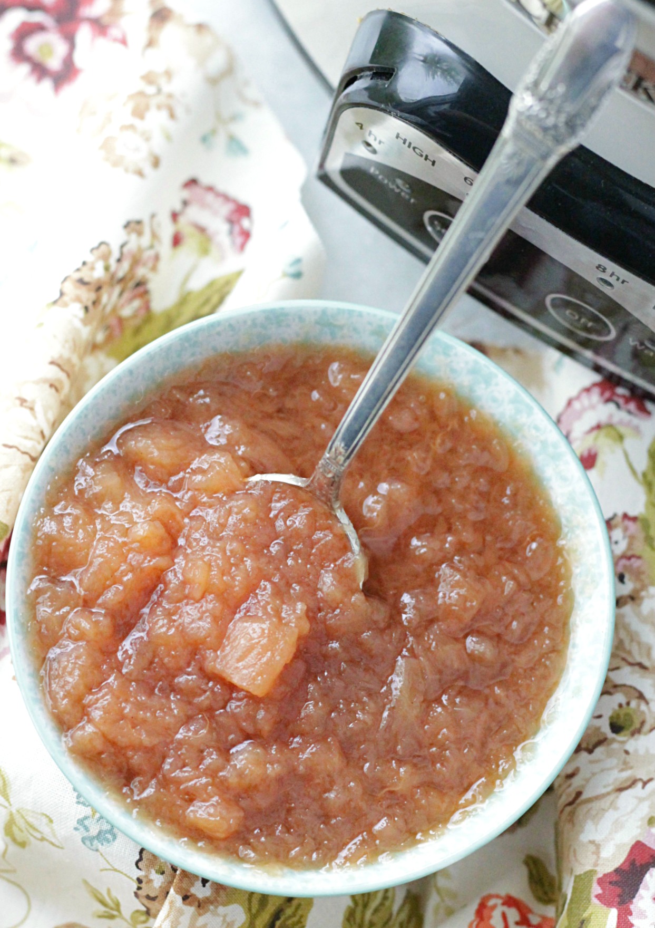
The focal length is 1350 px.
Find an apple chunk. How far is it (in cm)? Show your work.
Pixel: (260, 640)
Endpoints: (234, 684), (283, 600)
Apparent size = sqrt((283 - 234)^2 + (684 - 600)^2) = 97 px
True size ≈ 2.2 cm
Depth = focal length * true size / apparent size = 1350 * 2.2 / 97 = 30.6 cm
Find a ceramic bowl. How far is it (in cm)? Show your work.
Pixel: (470, 390)
Endpoints: (132, 357), (545, 789)
Apparent size = sqrt((545 - 132)^2 + (789 - 357)^2) = 598 px
True size ≈ 14.7 cm
Depth = focal length * true size / apparent size = 1350 * 14.7 / 598 = 33.2 cm
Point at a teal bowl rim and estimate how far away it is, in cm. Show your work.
Pixel: (234, 866)
Endpoints: (183, 328), (336, 893)
Apparent size = sqrt((336 - 183)^2 + (893 - 328)^2) = 585 px
True size ≈ 13.6 cm
Depth = focal length * true size / apparent size = 1350 * 13.6 / 585 = 31.4 cm
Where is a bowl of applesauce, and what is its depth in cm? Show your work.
Pixel: (280, 621)
Endpoints: (16, 537), (605, 672)
Apparent size = sqrt((605 - 16)^2 + (672 - 537)^2) = 604 px
True size ≈ 14.5 cm
Depth = focal length * true size / apparent size = 1350 * 14.5 / 604 = 32.4 cm
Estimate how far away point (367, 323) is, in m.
0.34
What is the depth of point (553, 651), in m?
0.34
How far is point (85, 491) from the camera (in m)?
0.33
